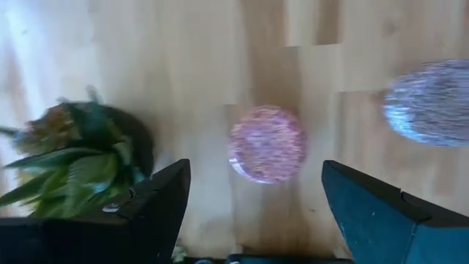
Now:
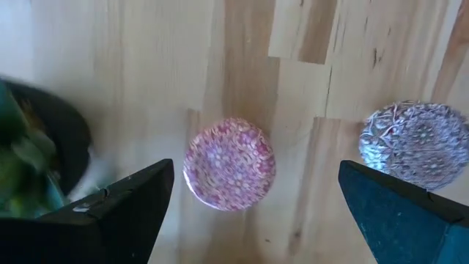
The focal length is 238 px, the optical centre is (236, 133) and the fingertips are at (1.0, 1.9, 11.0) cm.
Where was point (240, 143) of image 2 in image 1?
[273, 124]
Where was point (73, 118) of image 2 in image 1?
[138, 127]
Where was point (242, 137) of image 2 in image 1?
[274, 119]
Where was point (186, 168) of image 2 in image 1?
[233, 151]
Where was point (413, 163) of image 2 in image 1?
[442, 118]
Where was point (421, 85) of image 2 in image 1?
[441, 44]
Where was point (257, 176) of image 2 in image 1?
[293, 150]
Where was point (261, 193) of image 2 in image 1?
[298, 164]
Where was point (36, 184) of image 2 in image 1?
[127, 175]
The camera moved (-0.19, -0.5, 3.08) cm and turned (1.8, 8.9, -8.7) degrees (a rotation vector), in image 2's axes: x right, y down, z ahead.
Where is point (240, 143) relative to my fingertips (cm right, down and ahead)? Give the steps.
Match in image 1: (273, 124)
Lens distortion: small
With the camera's turn undone = (273, 124) rotated by (-1.8, -8.9, 8.7) degrees = (236, 134)
Shift in y = 134 - 143 = -9 px, too small to triangulate
Estimated depth ≈ 15.3 cm
Right of the camera = (x - centre x) × depth / focal length = (240 - 236) × 15.3 / 238 = 0.3 cm
Down from the camera = (y - centre y) × depth / focal length = (143 - 133) × 15.3 / 238 = 0.6 cm
From the fingertips = (right, down, depth) - fingertips = (0.3, 0.6, 15.3) - (1.0, 1.9, 11.0) = (-0.7, -1.3, 4.3) cm
Between the fingers? no
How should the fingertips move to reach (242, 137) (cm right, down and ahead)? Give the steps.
Match in image 1: (274, 119)
Lens distortion: small
With the camera's turn undone = (274, 119) rotated by (-1.8, -8.9, 8.7) degrees = (238, 130)
Shift in y = 130 - 137 = -7 px, too small to triangulate
Estimated depth ≈ 15.2 cm
Right of the camera = (x - centre x) × depth / focal length = (242 - 236) × 15.2 / 238 = 0.4 cm
Down from the camera = (y - centre y) × depth / focal length = (137 - 133) × 15.2 / 238 = 0.3 cm
From the fingertips = (right, down, depth) - fingertips = (0.4, 0.3, 15.2) - (1.0, 1.9, 11.0) = (-0.6, -1.6, 4.2) cm
Between the fingers? no
